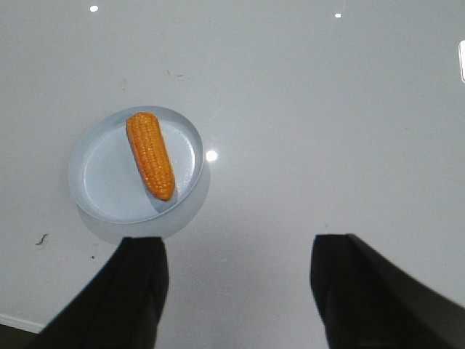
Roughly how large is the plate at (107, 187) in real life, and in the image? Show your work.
True span ≈ 18.3 cm
Edges: (69, 165), (203, 165)
Span in the image = 203 - 69 = 134 px
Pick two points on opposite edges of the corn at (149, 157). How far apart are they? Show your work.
True span ≈ 4.0 cm
Edges: (136, 161), (167, 152)
Span in the image = sqrt((167 - 136)^2 + (161 - 152)^2) = 32 px
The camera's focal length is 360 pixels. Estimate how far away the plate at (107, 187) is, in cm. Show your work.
Distance = focal length * true span / span in the image = 360 * 18.3 / 134 = 49.2 cm
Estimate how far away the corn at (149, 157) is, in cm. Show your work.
Distance = focal length * true span / span in the image = 360 * 4.0 / 32 = 45.0 cm
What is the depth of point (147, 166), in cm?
45.2
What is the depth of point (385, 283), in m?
0.08
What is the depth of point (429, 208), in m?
0.44
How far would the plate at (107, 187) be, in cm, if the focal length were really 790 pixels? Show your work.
Distance = focal length * true span / span in the image = 790 * 18.3 / 134 = 107.9 cm
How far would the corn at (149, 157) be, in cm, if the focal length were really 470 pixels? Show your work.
Distance = focal length * true span / span in the image = 470 * 4.0 / 32 = 58.8 cm
